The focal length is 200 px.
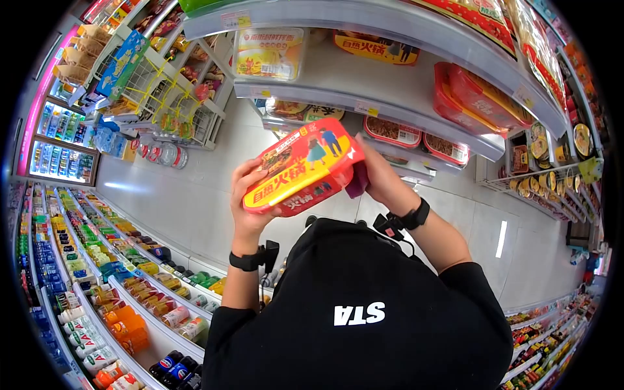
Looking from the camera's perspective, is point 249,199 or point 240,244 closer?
point 249,199

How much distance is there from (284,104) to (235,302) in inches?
20.23

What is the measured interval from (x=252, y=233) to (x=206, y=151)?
150.6 centimetres

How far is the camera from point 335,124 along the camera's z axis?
30.5 centimetres

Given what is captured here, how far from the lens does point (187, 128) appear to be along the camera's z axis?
106.1 centimetres

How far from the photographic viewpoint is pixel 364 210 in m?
1.38

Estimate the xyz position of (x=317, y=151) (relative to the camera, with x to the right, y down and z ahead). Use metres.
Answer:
(0.008, -0.066, 0.289)

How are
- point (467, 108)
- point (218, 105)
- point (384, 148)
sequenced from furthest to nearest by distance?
point (218, 105) > point (384, 148) > point (467, 108)

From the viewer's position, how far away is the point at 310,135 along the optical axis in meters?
0.32

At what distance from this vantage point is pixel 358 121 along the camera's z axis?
57.2 centimetres

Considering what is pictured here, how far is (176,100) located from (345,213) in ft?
4.58

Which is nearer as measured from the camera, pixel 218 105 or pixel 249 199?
pixel 249 199

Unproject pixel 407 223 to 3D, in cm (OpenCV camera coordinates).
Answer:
(17.0, 4.9, 32.9)

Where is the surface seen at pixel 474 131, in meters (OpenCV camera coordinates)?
(0.350, -0.142, 0.308)

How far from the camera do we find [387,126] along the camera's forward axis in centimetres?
48.9

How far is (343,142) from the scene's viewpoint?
274mm

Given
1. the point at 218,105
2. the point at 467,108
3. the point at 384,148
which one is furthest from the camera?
the point at 218,105

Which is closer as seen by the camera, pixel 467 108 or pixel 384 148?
pixel 467 108

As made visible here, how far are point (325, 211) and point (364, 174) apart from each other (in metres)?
1.09

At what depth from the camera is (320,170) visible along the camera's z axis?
0.878ft

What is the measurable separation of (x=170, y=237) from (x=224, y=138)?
102.9cm

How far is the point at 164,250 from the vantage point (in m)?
1.29

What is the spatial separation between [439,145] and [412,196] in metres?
0.28
